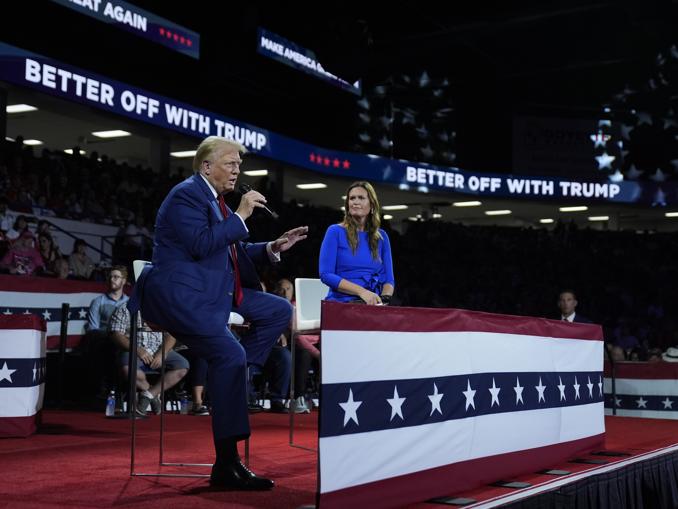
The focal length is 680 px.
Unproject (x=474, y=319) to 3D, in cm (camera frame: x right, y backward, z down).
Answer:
(58, -291, 28)

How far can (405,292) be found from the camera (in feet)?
53.0

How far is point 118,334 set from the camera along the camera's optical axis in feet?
18.3

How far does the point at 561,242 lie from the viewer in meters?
20.3

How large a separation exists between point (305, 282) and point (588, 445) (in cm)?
190

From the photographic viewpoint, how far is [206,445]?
3840mm

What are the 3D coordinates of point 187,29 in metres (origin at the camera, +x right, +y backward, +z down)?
(-3.22, -14.28, -4.76)

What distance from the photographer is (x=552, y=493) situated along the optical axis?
2727 mm

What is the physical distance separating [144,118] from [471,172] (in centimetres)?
1125

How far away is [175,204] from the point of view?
265 centimetres

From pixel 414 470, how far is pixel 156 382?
4.12m

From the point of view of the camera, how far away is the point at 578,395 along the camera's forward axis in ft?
12.3

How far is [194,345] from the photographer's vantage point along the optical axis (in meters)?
2.65

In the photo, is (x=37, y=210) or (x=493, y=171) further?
(x=493, y=171)

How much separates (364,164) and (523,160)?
593 centimetres

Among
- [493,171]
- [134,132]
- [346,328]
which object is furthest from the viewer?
[493,171]

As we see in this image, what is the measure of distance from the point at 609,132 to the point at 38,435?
2118cm

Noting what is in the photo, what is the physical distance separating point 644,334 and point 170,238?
15566 mm

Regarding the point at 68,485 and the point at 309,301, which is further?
the point at 309,301

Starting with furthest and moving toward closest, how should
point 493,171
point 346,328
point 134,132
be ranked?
1. point 493,171
2. point 134,132
3. point 346,328

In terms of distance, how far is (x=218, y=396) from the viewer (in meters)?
2.58

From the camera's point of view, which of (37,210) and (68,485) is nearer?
(68,485)

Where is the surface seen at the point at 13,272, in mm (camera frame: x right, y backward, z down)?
(-3541, -7305, 196)
